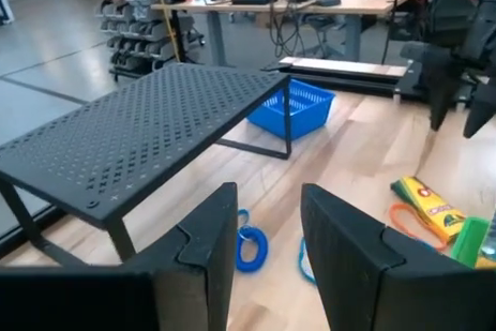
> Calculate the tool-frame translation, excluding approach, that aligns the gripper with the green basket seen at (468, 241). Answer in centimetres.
Right: 18.5 cm; down: 12.5 cm
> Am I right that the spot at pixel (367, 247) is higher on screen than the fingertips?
Nope
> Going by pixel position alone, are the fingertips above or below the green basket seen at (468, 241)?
Above
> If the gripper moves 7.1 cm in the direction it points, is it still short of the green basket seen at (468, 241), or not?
Yep
